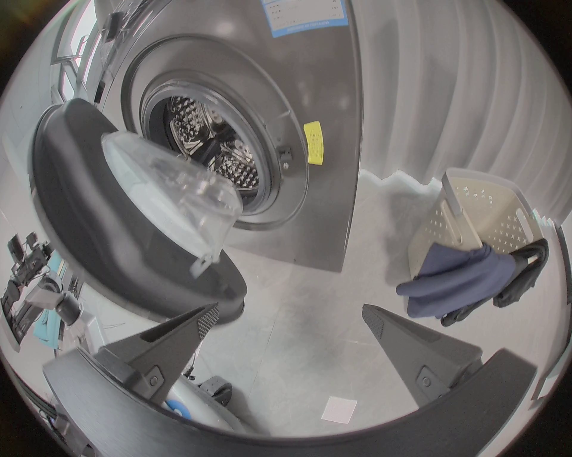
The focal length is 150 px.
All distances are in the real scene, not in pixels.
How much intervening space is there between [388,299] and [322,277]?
9.87 inches

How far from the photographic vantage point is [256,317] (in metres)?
0.52

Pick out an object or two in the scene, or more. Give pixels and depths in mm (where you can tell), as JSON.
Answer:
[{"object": "small white square", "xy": [338, 410]}, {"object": "small yellow sticker", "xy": [313, 143], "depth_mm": 175}]

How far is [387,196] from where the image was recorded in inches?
26.93

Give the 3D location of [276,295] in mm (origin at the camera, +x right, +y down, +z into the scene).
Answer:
(-37, 253, 557)

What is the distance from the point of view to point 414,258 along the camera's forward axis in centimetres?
44.4

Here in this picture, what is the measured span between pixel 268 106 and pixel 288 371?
2.158ft

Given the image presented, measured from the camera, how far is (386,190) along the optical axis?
2.315 ft

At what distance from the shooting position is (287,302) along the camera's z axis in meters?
0.53

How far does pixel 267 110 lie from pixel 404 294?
0.55m

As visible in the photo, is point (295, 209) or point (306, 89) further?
point (295, 209)

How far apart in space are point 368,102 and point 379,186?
0.42 metres

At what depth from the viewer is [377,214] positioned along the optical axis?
64.4 cm

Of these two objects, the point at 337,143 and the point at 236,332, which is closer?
the point at 337,143

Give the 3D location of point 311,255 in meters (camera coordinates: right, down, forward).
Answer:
(0.077, 0.082, 0.461)

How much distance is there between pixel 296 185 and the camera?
25.0 cm

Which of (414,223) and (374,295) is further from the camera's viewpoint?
(414,223)

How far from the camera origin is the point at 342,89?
11.3 cm
